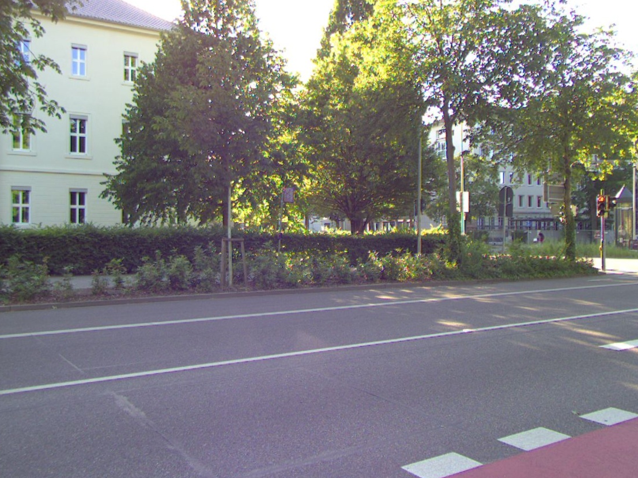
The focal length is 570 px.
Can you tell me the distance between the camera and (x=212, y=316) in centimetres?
942

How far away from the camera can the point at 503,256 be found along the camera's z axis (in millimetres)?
20980

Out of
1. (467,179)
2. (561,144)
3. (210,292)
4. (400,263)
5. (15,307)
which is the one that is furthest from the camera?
(467,179)

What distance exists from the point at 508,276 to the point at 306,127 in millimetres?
10144

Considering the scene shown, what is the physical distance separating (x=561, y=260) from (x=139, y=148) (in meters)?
17.0

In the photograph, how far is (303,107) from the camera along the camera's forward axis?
2364 centimetres

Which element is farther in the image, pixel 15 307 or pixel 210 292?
pixel 210 292

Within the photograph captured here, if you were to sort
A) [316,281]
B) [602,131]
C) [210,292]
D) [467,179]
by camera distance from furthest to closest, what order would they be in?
[467,179] → [602,131] → [316,281] → [210,292]

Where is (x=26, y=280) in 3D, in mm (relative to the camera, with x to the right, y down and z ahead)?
(-6193, 846, 11517)

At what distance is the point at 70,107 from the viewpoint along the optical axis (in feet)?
101

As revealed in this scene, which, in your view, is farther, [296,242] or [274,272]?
[296,242]

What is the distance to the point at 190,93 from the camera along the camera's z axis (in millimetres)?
13474

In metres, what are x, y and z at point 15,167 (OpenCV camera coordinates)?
(-16.50, -3.73, 29.37)

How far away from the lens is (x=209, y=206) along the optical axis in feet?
71.8

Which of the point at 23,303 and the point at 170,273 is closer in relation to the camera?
the point at 23,303

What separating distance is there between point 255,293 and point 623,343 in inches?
309

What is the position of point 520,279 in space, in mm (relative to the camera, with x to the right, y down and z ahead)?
(6067, 1183, 18007)

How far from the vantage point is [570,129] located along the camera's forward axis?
21442 millimetres

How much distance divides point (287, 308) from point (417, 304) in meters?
2.65

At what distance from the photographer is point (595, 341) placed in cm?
776

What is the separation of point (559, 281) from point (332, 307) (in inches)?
355

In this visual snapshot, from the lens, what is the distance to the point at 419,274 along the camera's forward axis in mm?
18047

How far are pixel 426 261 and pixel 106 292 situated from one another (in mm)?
10432
